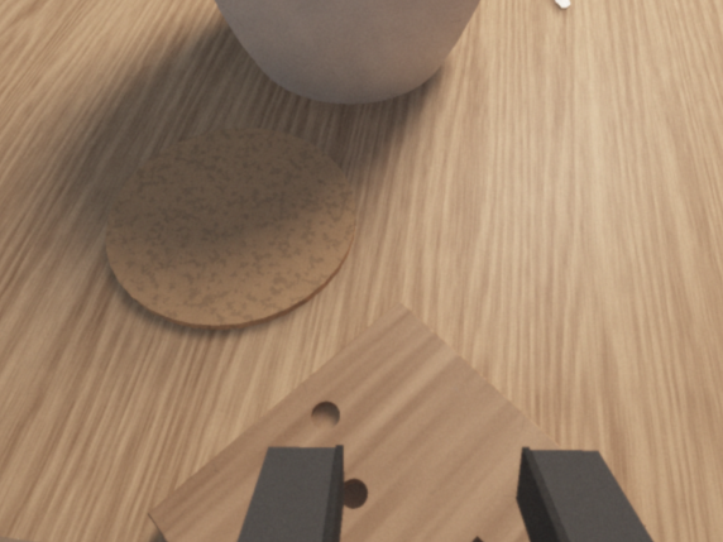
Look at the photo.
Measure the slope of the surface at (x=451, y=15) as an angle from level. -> 78 deg.
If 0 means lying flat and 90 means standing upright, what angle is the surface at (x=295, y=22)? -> 82 deg.
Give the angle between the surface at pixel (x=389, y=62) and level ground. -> 73 deg.
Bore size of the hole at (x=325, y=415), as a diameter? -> 1 cm.
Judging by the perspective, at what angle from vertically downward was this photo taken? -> 32 deg.
